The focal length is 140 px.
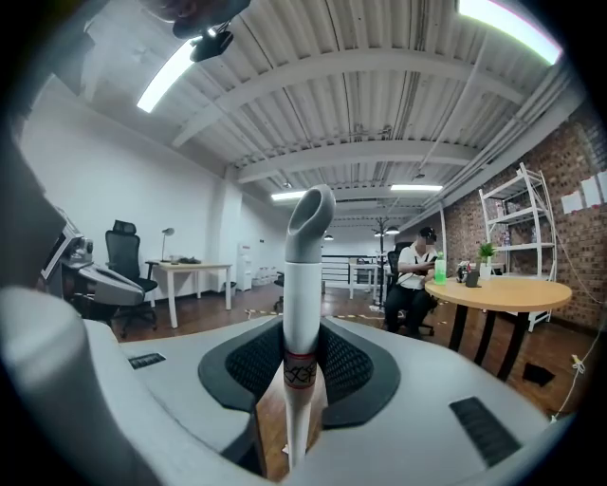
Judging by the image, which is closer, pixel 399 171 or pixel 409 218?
pixel 399 171

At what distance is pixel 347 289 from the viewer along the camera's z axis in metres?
5.842

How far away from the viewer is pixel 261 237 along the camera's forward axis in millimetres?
6765

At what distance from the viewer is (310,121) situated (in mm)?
2789

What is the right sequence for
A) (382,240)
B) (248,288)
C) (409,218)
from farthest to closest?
(409,218)
(248,288)
(382,240)

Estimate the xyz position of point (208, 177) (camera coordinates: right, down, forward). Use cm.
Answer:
(-296.0, -201.8, 385.5)

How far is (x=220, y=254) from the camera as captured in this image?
4181 millimetres

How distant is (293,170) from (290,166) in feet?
0.684

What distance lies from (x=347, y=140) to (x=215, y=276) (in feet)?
18.468

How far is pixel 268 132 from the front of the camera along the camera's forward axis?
10.220ft

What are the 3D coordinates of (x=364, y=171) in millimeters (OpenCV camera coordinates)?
(2299, -2557, 4743)

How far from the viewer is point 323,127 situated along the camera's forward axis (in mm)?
2944

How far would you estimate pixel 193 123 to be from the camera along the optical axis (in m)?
2.103

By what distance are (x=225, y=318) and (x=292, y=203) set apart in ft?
20.906

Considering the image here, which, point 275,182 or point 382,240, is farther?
point 275,182

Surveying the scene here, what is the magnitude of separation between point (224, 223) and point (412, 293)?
503.1 cm

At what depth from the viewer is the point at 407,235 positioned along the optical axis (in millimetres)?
7723
